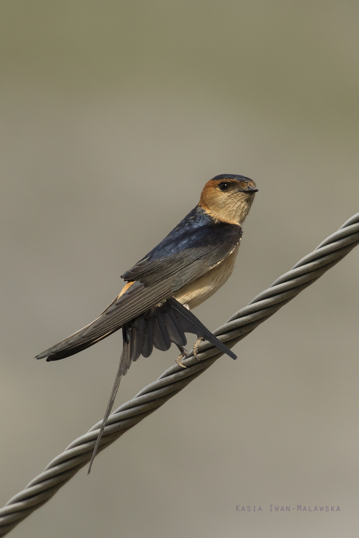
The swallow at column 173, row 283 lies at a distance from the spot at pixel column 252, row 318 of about 8.2 centimetres.
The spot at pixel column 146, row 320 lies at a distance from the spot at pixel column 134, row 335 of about 0.9 centimetres.
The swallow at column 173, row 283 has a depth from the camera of 37.9 centimetres.
